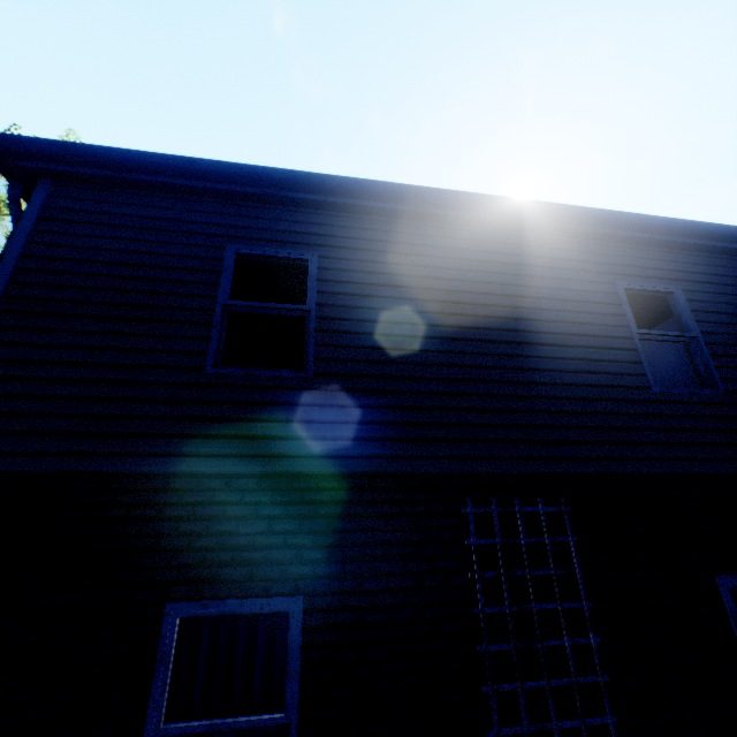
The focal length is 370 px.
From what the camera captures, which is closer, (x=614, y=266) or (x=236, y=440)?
(x=236, y=440)

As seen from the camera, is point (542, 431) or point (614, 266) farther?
point (614, 266)

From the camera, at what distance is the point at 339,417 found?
3635mm

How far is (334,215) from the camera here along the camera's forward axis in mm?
4660

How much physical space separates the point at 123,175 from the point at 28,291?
1.64 meters

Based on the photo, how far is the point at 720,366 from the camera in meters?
4.70

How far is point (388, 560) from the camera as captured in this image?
10.5 ft

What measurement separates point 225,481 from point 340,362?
1569mm

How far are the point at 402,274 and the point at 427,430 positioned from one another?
1.92 m

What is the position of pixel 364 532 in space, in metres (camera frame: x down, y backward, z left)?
(1.45, -3.26, 0.04)

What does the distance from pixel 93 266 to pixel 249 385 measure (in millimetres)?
2113

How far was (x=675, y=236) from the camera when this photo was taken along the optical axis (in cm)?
520

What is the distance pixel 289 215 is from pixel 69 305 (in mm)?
2516

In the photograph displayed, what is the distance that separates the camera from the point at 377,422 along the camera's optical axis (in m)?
3.68

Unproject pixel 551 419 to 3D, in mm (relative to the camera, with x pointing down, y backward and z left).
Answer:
(557, -4004, -1983)

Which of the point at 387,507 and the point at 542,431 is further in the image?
the point at 542,431

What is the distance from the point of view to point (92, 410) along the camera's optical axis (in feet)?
10.8

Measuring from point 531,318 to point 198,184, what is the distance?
4266 millimetres

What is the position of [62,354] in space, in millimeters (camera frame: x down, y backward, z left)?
(-135, -3449, 2862)

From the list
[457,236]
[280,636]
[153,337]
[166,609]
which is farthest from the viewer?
[457,236]

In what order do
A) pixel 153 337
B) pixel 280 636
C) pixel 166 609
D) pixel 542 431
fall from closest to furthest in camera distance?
1. pixel 166 609
2. pixel 280 636
3. pixel 153 337
4. pixel 542 431

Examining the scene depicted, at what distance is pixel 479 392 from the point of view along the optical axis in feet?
13.1

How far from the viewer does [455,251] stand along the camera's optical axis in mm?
4750
